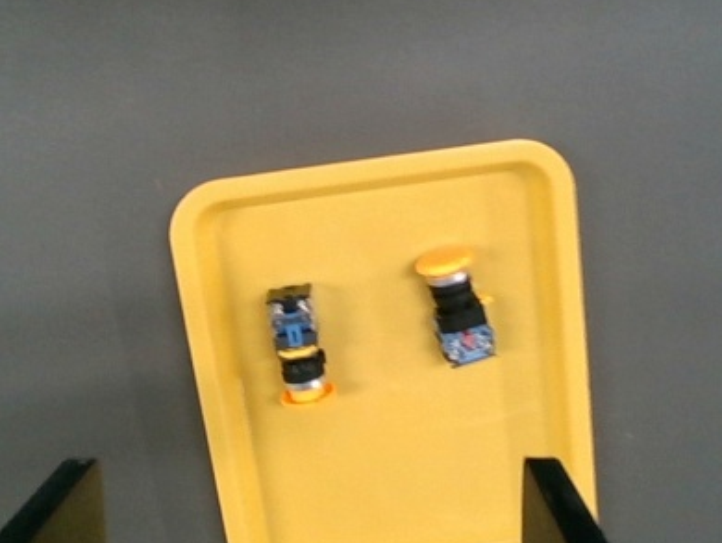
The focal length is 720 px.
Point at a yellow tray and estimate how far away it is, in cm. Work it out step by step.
Position in the image: (371, 497)
Endpoints: (204, 412), (585, 359)
Span in the image = √((585 − 204)² + (412 − 359)²) = 385 px
Real span ≈ 26.6 cm
Distance = focal length × real span ÷ span in the image = 720 × 26.6 ÷ 385 = 49.7 cm
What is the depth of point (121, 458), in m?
0.523
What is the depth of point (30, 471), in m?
0.521
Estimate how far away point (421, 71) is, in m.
0.481
